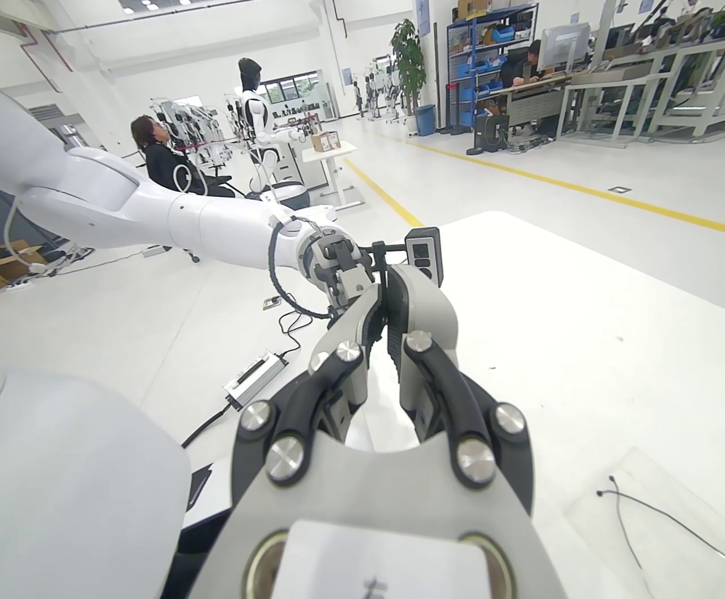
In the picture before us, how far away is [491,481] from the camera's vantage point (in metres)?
0.055

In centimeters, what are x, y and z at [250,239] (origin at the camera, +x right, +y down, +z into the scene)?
(-18.2, -5.5, 34.1)

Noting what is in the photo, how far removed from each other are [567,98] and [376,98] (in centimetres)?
363.2

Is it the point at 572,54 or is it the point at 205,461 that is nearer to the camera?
the point at 205,461

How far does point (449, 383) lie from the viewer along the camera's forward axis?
74 mm

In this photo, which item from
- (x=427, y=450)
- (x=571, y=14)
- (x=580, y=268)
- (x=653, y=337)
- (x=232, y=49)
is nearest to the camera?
(x=427, y=450)

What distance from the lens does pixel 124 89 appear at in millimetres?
4429

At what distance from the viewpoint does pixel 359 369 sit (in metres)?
0.082

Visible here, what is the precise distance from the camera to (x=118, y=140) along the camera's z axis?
15.088ft

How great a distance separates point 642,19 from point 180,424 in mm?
5850

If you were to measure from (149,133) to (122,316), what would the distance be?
1516mm

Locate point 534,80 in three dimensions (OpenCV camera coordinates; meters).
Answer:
(1.969, -2.622, 3.319)

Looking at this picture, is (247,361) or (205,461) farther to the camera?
(247,361)

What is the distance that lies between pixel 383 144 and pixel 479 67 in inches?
78.61

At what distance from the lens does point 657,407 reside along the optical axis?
1.042 ft

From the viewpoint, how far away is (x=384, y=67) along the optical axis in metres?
5.100

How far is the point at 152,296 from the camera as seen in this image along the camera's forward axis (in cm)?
216.6

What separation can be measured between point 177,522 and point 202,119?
242.57 inches

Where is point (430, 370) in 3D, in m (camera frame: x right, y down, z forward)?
(0.014, 0.028, 0.078)

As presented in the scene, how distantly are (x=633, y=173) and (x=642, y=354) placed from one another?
289.9 cm

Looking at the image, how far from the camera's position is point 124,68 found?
431.7 centimetres

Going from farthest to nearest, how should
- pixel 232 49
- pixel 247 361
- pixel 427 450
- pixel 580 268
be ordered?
pixel 232 49, pixel 247 361, pixel 580 268, pixel 427 450

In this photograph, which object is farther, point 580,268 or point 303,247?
point 580,268
